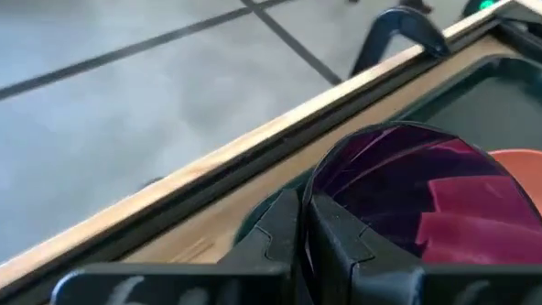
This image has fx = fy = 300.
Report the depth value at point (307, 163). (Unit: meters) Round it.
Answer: roughly 0.25 m
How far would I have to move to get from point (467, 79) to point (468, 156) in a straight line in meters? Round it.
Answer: roughly 0.27 m
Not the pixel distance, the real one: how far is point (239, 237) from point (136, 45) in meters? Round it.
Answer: roughly 1.69 m
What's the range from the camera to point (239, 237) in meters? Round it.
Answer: roughly 0.21 m
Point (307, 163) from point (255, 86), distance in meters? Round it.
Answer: roughly 1.29 m
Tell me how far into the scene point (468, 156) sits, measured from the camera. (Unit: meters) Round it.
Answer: roughly 0.12 m
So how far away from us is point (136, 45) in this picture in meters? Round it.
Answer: roughly 1.61 m
